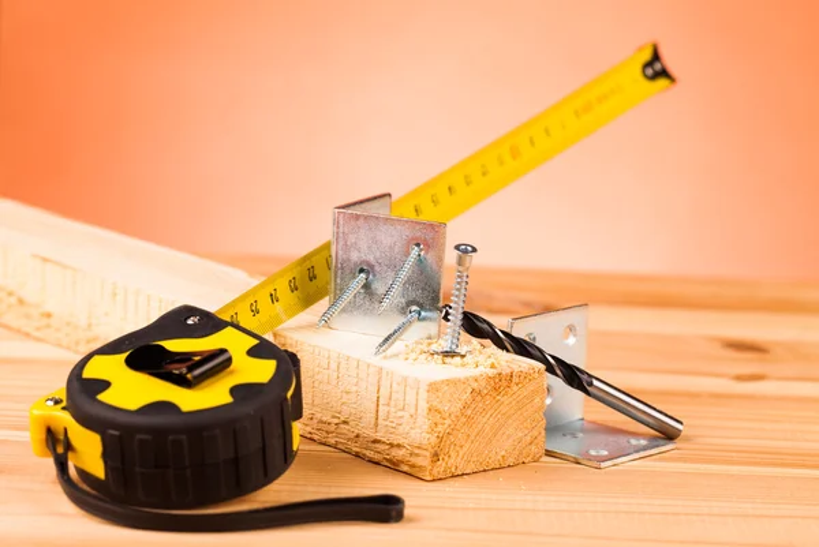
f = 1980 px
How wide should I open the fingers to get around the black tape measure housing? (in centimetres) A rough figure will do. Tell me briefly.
8 cm
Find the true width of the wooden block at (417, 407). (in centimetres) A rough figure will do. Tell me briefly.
About 4 cm.
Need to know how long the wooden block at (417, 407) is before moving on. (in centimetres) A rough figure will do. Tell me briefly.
Estimated 11 cm.
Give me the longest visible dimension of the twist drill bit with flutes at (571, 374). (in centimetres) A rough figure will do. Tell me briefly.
Estimated 11 cm.
